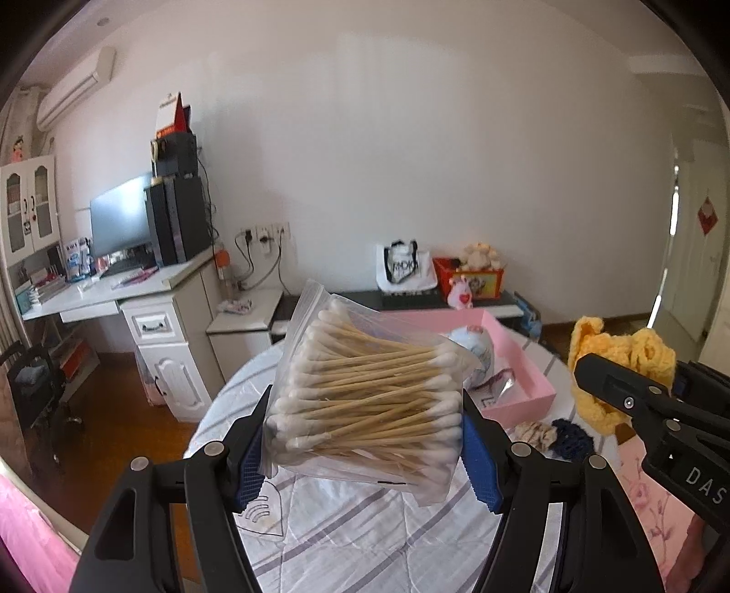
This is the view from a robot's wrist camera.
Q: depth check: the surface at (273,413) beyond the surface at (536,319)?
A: No.
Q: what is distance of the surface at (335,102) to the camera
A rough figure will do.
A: 1038mm.
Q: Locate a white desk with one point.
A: (134,292)
